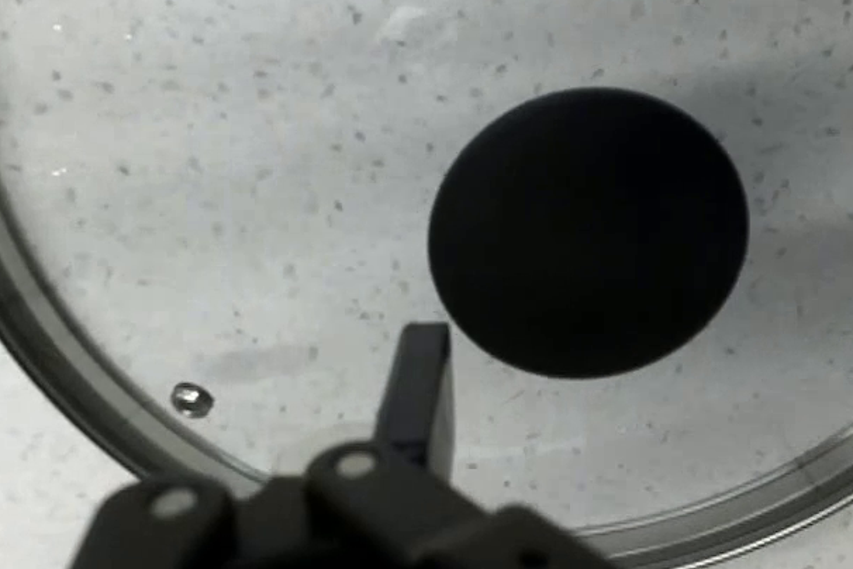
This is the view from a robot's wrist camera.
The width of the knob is 2 inches.
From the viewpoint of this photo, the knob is 7 inches away.
